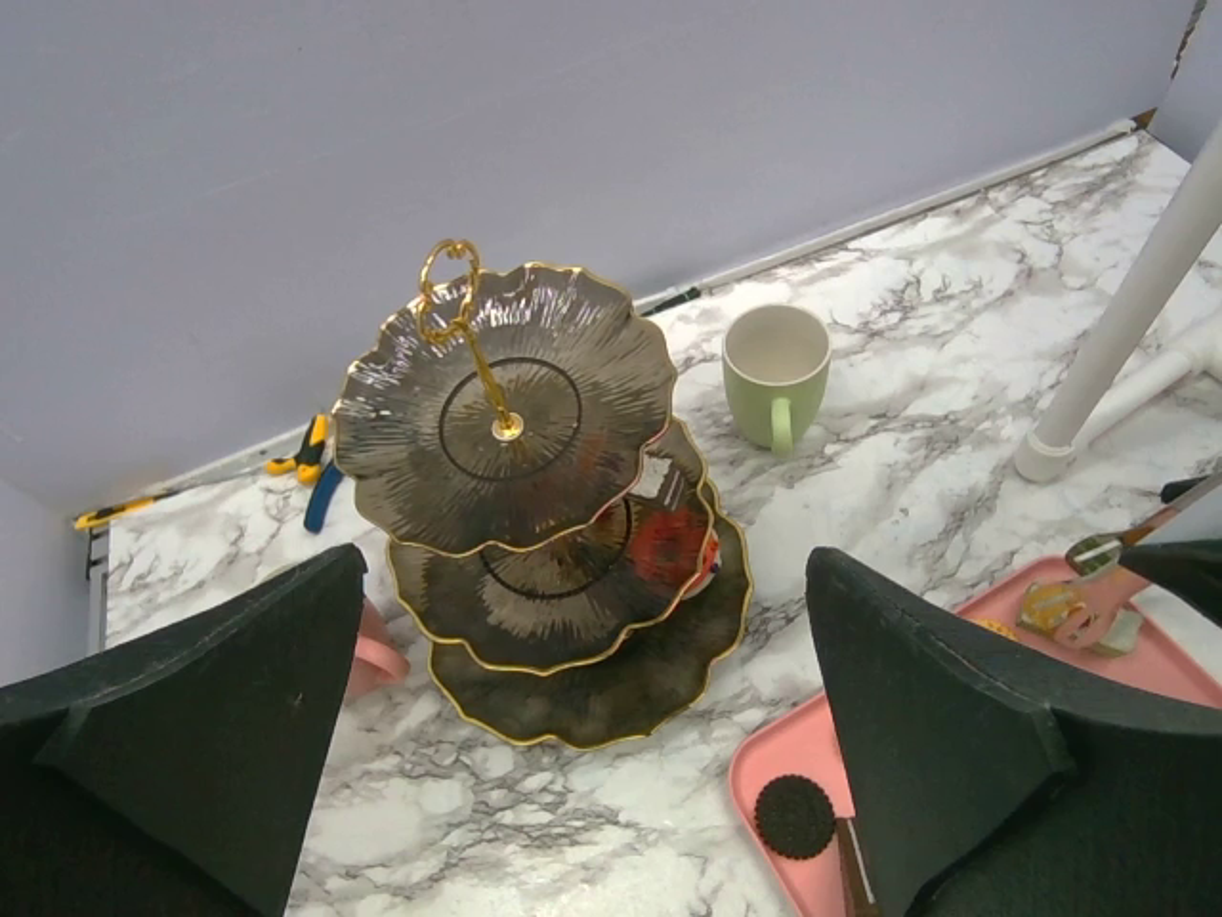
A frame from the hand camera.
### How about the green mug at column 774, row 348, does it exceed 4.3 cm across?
Yes.

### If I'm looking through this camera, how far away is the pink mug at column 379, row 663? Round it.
Approximately 49 cm.

